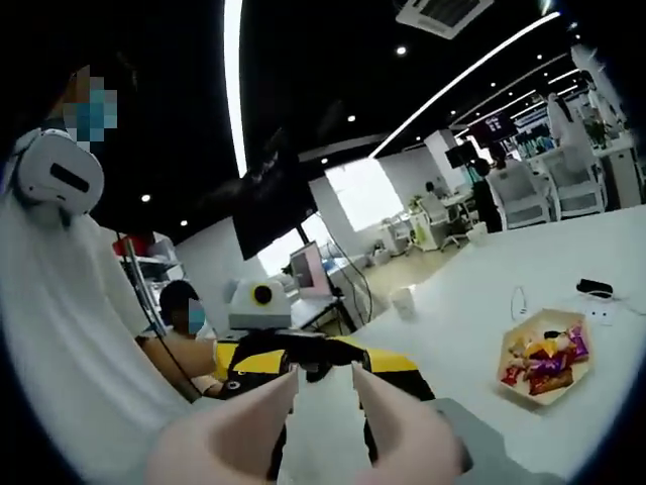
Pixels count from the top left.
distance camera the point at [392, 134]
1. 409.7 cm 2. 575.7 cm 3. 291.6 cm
1
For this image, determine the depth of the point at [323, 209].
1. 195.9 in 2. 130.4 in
1
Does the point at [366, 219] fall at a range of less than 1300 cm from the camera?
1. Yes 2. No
1
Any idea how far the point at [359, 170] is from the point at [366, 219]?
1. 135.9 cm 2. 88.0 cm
1
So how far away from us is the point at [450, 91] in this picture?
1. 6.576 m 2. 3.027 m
2
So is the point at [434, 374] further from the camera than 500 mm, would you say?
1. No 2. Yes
1
